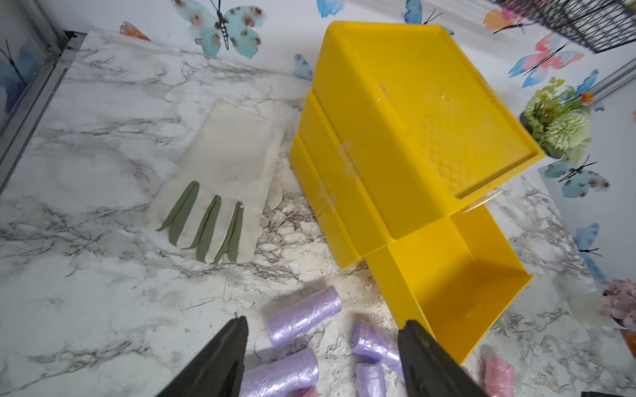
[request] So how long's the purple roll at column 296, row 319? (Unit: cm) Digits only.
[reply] 10.0
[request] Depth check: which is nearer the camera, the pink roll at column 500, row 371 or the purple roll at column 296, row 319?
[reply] purple roll
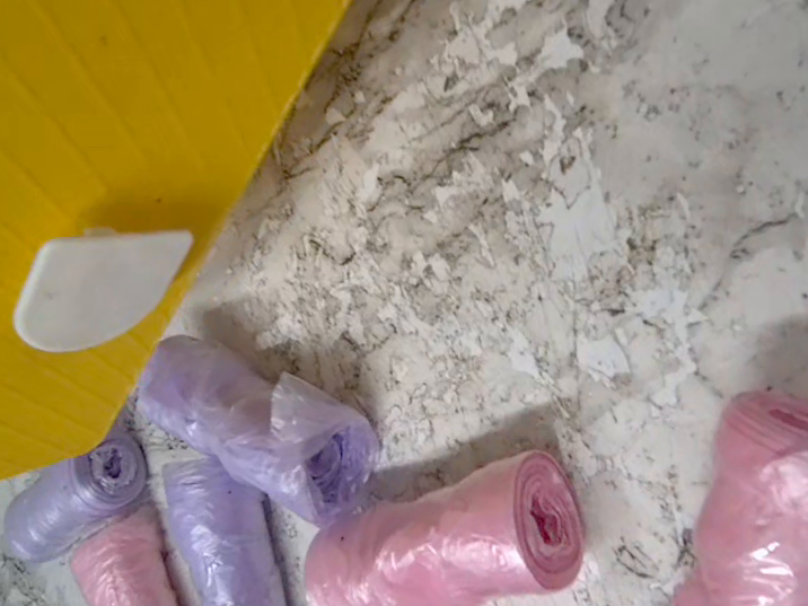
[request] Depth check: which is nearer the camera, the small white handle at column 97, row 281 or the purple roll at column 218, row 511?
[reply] small white handle
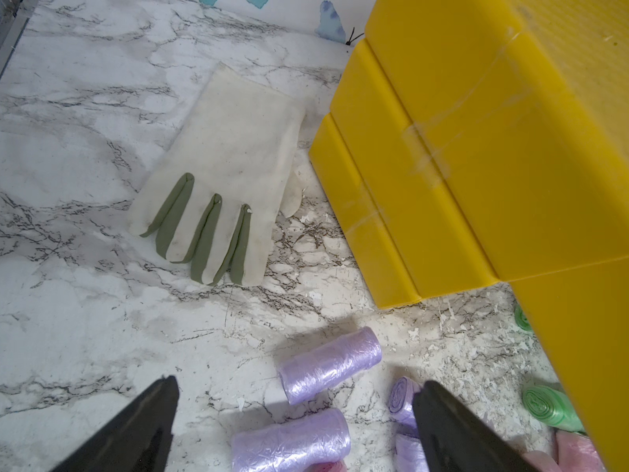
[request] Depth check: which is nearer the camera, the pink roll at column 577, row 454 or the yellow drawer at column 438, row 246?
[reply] yellow drawer
